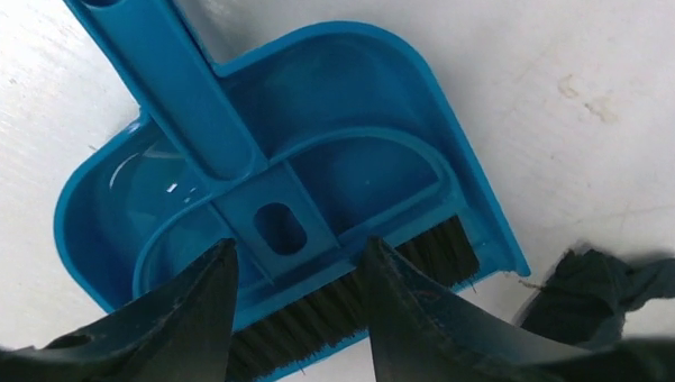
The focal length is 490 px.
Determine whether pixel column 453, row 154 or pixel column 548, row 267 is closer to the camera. pixel column 453, row 154
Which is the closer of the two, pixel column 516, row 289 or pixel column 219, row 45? pixel column 219, row 45
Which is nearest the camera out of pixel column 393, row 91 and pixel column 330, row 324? pixel column 393, row 91
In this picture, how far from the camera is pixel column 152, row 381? 2.7 inches
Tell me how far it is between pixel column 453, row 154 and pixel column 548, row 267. 2.8 inches
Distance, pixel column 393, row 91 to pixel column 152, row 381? 3.8 inches
